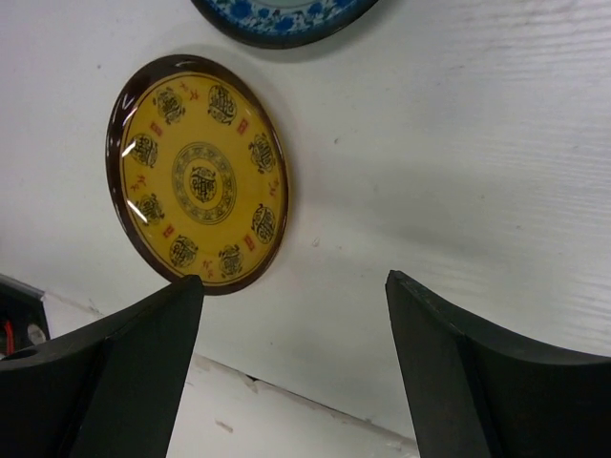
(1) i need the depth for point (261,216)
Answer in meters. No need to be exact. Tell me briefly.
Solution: Point (261,216) is at a depth of 0.23 m.
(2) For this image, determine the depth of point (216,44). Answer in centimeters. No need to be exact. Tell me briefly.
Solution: The camera sees point (216,44) at a depth of 22 cm.
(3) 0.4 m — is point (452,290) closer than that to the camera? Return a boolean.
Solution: True
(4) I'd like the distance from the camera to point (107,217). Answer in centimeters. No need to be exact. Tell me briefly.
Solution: The estimated depth of point (107,217) from the camera is 30 cm.
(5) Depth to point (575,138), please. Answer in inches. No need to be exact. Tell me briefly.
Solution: Measured from the camera, point (575,138) is 6 in away.
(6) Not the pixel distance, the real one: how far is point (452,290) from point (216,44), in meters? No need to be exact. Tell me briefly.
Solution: Point (216,44) lies at a distance from point (452,290) of about 0.19 m.
